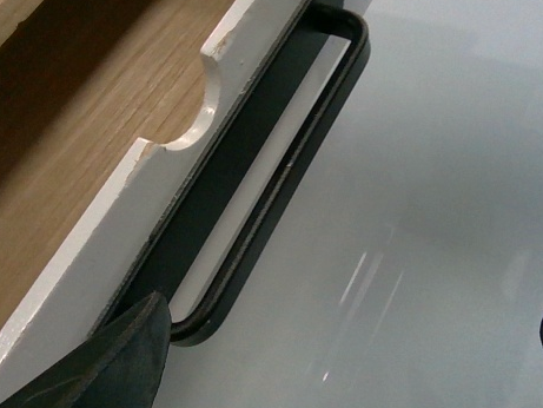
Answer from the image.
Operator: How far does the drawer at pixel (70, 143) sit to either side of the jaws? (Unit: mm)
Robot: Roughly 143 mm to the left for the drawer at pixel (70, 143).
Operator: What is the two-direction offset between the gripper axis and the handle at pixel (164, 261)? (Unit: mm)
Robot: To center the handle at pixel (164, 261) on the tool axis, the gripper moves 63 mm to the left and 32 mm down.
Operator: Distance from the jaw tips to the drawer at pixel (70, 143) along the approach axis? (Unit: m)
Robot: Roughly 0.168 m.
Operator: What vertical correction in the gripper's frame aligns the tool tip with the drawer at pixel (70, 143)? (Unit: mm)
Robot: The up/down offset of the drawer at pixel (70, 143) from the tool axis, in the gripper's own frame, is 26 mm down.
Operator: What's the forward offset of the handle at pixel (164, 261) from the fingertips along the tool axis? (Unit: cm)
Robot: 6.5 cm more.
